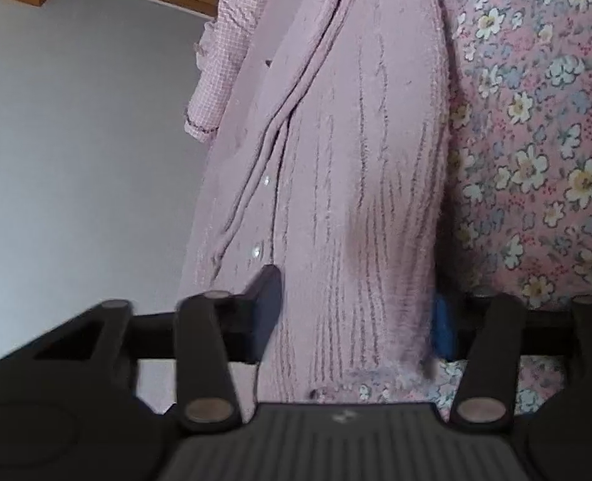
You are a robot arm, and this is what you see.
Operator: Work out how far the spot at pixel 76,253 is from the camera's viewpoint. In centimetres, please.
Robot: 226.7 cm.
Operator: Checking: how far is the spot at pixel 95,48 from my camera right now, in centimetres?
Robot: 301.8 cm.
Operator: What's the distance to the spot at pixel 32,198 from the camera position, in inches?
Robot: 90.5 in.
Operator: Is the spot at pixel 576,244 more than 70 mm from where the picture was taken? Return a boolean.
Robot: True
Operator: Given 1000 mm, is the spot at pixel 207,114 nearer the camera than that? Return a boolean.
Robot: False
